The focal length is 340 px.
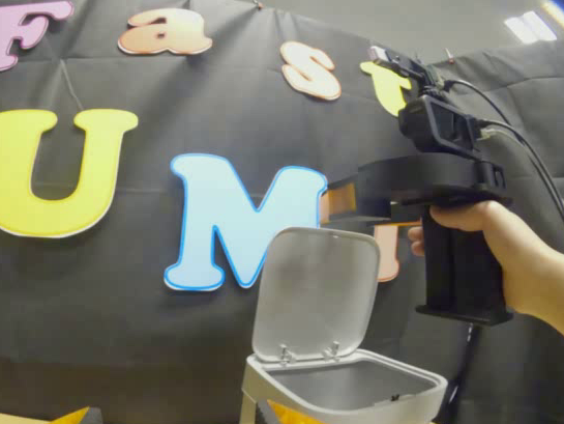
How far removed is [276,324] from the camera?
399 millimetres

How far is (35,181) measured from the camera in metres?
0.509

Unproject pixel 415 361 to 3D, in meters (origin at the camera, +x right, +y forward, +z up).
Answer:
(0.414, 0.804, -0.435)

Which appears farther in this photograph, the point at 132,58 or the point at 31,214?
the point at 132,58

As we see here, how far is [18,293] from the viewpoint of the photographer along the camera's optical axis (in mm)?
443

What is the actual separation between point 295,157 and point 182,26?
49.6 cm

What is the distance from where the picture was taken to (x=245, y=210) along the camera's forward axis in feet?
2.202

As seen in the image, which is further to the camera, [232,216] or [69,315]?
[232,216]

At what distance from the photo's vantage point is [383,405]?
232 millimetres

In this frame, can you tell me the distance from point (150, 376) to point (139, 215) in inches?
14.32

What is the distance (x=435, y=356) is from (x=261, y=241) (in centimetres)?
68.6

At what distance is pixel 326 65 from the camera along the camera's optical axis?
35.35 inches

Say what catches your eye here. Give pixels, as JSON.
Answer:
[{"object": "white desktop bin", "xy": [342, 400]}, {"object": "cable", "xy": [548, 182]}]

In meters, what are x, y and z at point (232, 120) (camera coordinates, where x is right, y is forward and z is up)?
(-0.100, 0.726, 0.236)

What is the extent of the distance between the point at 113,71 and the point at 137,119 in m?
0.167

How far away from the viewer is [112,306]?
521 millimetres

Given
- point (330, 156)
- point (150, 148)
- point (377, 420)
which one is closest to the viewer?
point (377, 420)

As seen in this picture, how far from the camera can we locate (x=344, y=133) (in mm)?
870
